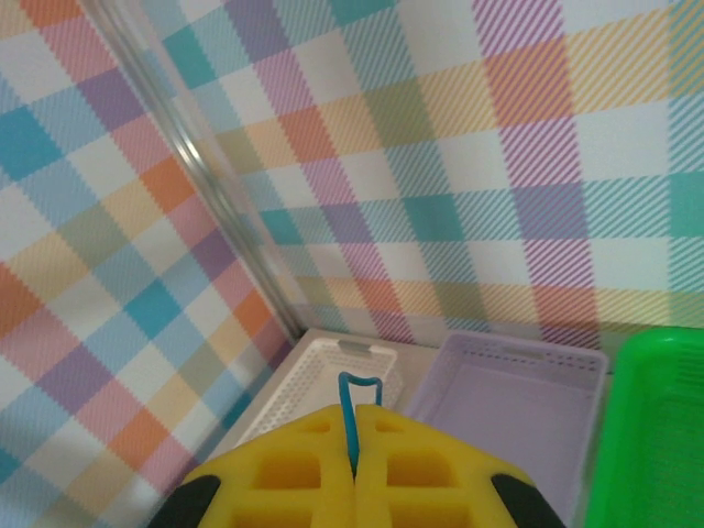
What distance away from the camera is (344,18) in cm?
55.6

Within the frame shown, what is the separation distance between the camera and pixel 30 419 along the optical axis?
26.51 inches

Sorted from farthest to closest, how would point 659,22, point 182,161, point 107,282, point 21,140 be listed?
point 182,161, point 107,282, point 21,140, point 659,22

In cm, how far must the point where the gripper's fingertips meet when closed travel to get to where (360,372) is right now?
81.0

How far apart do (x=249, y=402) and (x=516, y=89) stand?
858 millimetres

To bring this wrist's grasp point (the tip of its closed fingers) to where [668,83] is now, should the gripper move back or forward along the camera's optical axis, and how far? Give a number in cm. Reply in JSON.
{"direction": "forward", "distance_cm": 33.9}

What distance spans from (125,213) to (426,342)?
636mm

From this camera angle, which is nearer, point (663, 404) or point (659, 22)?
point (659, 22)

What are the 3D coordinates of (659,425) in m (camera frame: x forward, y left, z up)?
(0.591, -0.432, -0.221)

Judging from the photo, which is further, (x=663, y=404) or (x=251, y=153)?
(x=251, y=153)

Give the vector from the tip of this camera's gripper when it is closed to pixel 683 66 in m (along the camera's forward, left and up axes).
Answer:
(0.326, -0.327, 0.229)

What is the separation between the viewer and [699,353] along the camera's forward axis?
22.74 inches

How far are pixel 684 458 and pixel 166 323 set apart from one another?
2.813 feet

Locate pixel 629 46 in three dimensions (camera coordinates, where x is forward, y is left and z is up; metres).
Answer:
(0.429, -0.284, 0.219)

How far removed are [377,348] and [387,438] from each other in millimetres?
752

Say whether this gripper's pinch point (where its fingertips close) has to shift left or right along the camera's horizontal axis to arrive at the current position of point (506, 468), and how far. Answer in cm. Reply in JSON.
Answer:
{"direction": "right", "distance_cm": 2.3}

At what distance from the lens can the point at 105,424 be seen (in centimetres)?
76.3

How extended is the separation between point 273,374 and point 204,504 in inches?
41.82

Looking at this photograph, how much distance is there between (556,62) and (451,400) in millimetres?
542

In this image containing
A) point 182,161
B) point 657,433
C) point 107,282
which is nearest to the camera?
point 657,433

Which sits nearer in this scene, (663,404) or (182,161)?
(663,404)

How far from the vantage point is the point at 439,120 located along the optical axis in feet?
1.901

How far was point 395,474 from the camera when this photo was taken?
0.073 meters

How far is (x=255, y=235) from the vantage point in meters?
0.974

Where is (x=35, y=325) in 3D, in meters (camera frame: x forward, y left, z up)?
(0.677, 0.492, -0.094)

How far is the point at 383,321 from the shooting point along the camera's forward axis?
36.82 inches

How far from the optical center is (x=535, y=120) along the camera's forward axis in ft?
1.701
